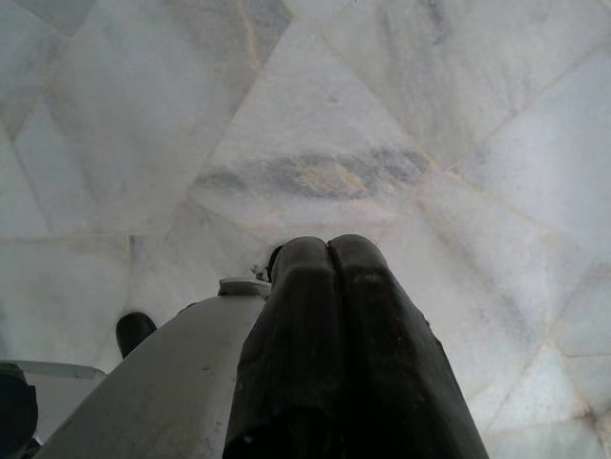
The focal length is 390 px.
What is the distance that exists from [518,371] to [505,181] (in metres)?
0.313

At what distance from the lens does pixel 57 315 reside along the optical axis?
2.208 feet

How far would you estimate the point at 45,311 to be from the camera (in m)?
0.675

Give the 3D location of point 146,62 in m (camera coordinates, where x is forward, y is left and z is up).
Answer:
(0.656, 0.272, 0.280)

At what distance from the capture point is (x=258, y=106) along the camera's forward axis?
64.2 cm

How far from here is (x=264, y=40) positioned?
2.099 feet

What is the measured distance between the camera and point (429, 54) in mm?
625

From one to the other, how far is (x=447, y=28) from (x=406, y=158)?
22.0cm

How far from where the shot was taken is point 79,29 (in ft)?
2.185

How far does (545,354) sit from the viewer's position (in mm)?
634

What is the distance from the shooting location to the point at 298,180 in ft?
2.097

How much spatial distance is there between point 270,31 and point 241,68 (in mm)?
78

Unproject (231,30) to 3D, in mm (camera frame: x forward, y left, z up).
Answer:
(644, 125, 328)

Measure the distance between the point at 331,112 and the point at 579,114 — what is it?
1.288 ft

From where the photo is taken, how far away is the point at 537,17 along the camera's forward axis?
61.5cm

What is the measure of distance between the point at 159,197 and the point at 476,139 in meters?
0.532

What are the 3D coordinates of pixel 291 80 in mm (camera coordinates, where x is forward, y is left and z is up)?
(638, 24, 241)

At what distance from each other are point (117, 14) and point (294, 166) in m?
0.404
